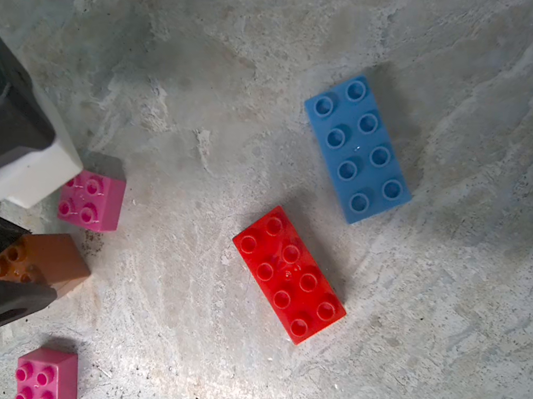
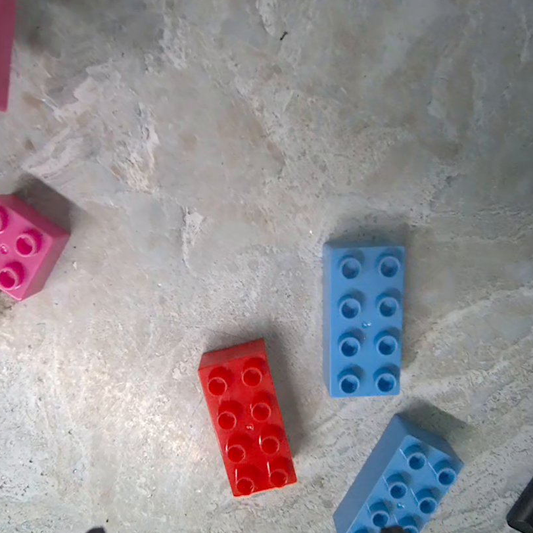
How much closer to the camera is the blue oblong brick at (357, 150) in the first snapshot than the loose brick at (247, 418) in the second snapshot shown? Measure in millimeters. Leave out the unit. 29
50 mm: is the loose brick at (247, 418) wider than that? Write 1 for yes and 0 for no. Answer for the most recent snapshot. 0
